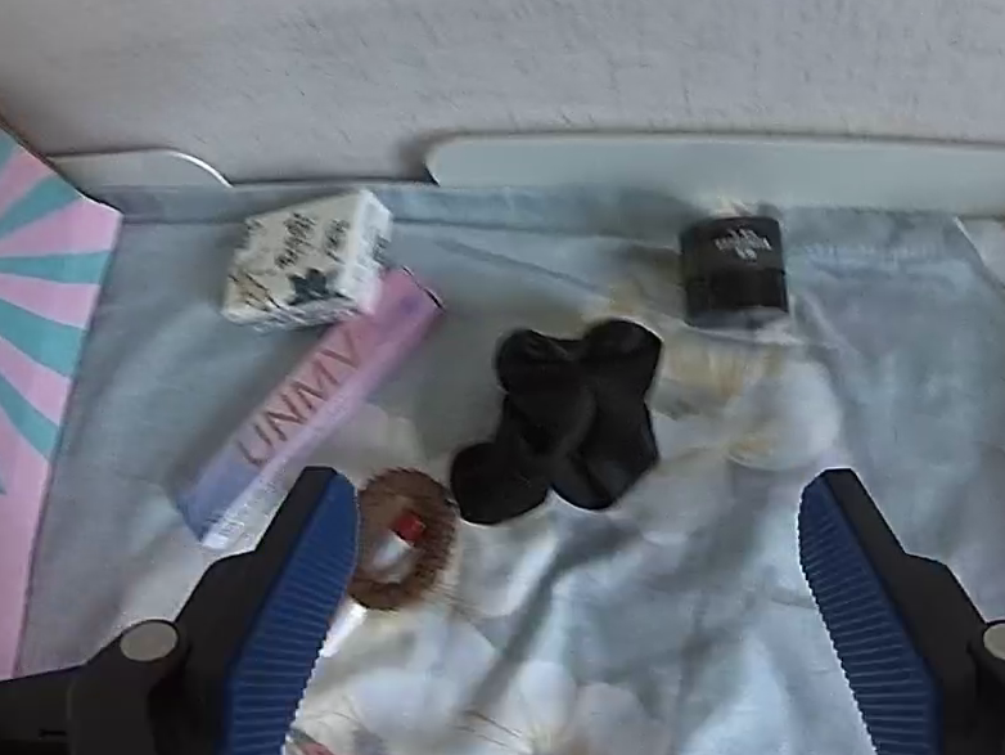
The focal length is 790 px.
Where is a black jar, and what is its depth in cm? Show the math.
Pixel: (733, 270)
Edges: (728, 214), (737, 327)
Size in pixels = √((737 − 728)² + (327 − 214)²) = 113 px
Real size ≈ 3.4 cm
Distance from the camera = focal length × real size / size in pixels = 790 × 3.4 / 113 = 23.8 cm
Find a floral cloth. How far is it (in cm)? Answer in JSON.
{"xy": [636, 751], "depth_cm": 19.5}
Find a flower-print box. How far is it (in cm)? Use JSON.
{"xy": [306, 259], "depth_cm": 27.1}
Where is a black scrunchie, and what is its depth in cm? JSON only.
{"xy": [566, 419], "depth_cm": 21.7}
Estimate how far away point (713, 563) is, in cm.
21.7
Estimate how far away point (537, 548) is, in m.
0.231
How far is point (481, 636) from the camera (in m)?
0.222
